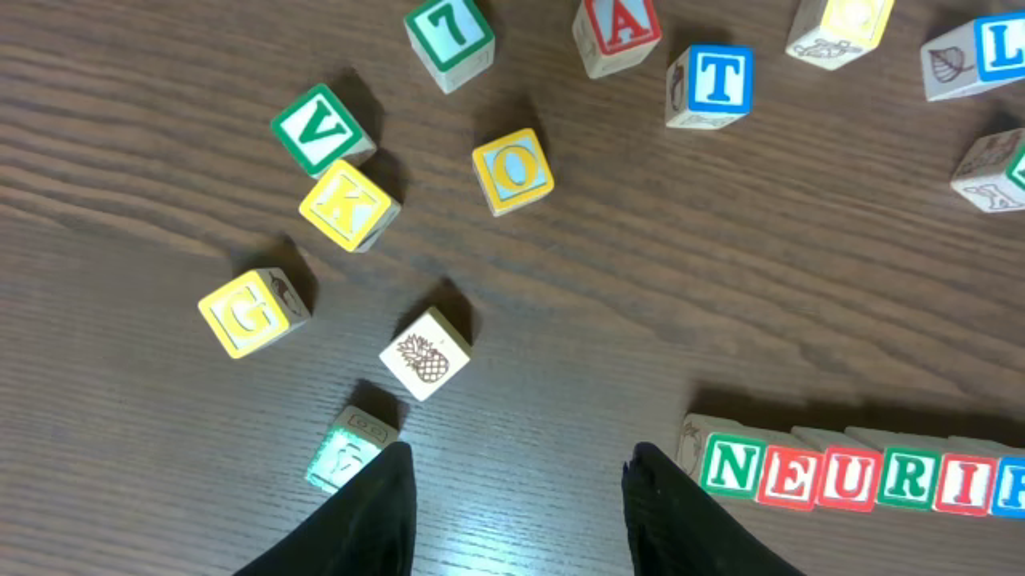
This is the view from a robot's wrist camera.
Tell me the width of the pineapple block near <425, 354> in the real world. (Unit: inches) 1.3
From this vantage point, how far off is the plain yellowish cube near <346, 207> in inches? 8.9
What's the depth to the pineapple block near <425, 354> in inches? 9.2
